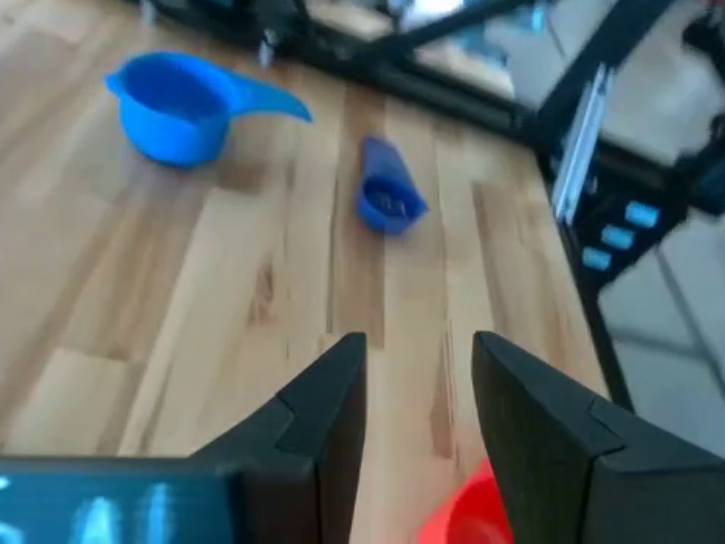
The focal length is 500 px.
- Move the jaws to point at the red cup seen at <467, 521>: how far each way (centimeters)?
- right 4 cm; down 16 cm
- left or right of the jaws: the blue cup seen at <182, 95>
- left
- After going 20 cm forward, am I still short of the blue cup seen at <182, 95>? Reply YES or NO.
- YES
- What is the depth gap between the gripper fingertips and the red cup seen at <467, 521>, along the approach direction only (centimeters)?
- 11 cm
